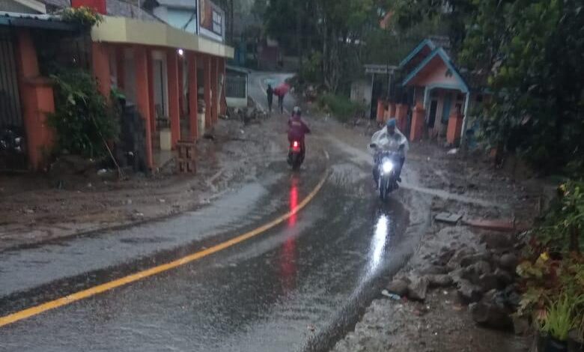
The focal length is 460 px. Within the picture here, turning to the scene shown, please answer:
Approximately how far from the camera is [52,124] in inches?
385

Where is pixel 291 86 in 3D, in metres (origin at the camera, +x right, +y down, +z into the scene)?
(-0.04, -8.74, 44.50)

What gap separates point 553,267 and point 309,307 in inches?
103

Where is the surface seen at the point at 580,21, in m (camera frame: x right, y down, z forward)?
(5.83, -3.12, 9.20)

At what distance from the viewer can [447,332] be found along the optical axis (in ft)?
15.7

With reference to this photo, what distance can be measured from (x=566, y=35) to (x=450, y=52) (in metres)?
13.0

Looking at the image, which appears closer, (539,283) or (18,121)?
(539,283)

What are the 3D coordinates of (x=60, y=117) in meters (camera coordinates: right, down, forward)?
(-5.00, -1.25, 9.83)

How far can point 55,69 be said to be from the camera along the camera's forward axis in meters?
9.96

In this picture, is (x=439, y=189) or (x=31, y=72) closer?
(x=31, y=72)

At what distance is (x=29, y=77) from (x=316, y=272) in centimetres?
757

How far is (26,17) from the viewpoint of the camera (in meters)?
8.82

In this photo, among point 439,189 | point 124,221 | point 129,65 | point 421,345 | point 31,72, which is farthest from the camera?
point 129,65

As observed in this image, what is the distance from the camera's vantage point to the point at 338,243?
7.53 metres

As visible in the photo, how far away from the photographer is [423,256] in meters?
7.09

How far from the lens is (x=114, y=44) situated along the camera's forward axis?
10.9m

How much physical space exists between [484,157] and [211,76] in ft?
42.6

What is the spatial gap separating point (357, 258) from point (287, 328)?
7.99 ft

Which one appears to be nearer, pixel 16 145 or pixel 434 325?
pixel 434 325

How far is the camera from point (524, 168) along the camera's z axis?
44.1 feet

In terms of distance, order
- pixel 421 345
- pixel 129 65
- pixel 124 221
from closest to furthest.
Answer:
pixel 421 345, pixel 124 221, pixel 129 65

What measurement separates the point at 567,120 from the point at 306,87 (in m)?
31.9

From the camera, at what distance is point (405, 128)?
2381 centimetres
